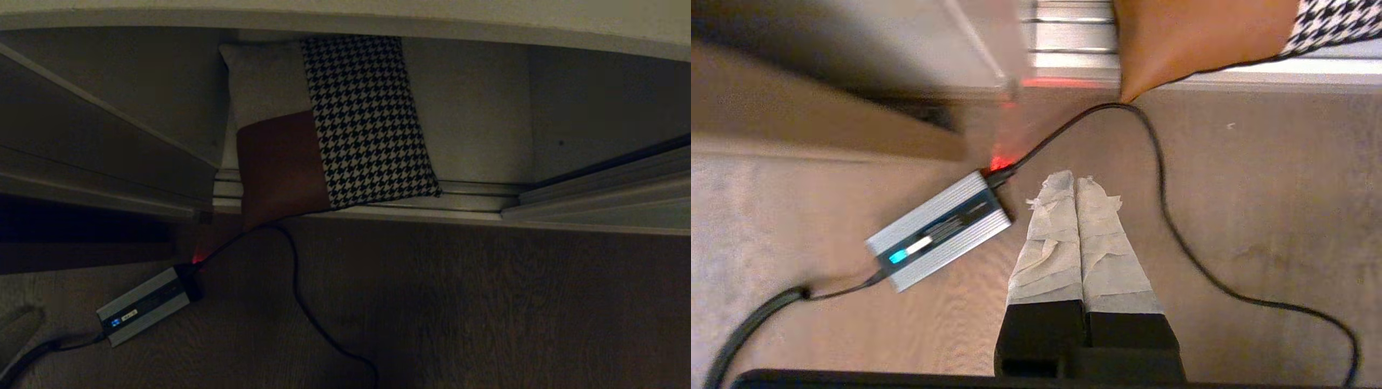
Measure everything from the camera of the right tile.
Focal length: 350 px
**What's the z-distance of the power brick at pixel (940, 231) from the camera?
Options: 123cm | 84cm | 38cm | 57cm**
57cm

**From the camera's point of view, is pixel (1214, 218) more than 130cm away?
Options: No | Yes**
No

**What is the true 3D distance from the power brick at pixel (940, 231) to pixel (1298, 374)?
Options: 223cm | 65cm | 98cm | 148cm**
65cm

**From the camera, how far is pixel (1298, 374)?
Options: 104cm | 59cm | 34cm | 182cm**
59cm

